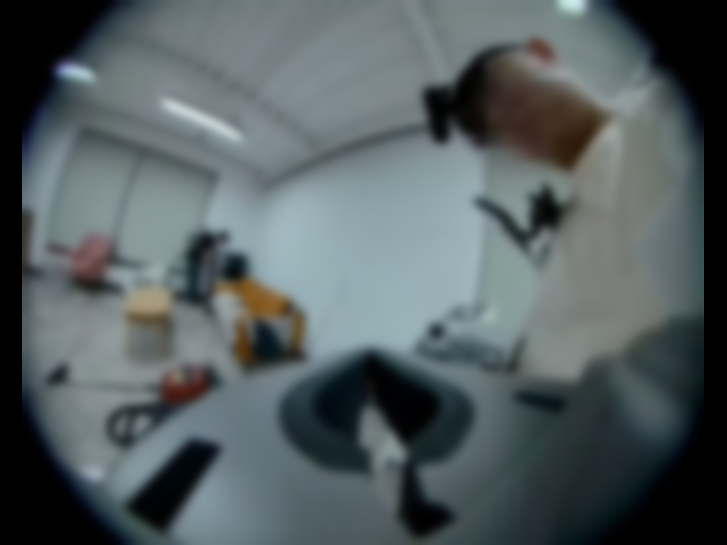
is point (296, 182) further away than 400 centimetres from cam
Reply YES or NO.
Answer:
NO.
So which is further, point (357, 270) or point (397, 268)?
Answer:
Point (357, 270).
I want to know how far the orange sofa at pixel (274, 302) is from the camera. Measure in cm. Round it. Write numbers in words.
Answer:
One hundred seventy centimetres.
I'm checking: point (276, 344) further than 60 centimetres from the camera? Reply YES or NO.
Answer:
YES.
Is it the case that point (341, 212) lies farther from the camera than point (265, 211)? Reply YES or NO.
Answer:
NO.
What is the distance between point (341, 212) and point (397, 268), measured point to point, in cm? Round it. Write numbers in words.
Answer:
Ninety-three centimetres.
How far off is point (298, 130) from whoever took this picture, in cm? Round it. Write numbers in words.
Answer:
One hundred seventy centimetres.
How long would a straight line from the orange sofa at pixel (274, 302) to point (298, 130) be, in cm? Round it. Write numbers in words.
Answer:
Two hundred thirty-two centimetres.
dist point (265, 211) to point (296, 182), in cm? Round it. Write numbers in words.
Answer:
One hundred five centimetres.
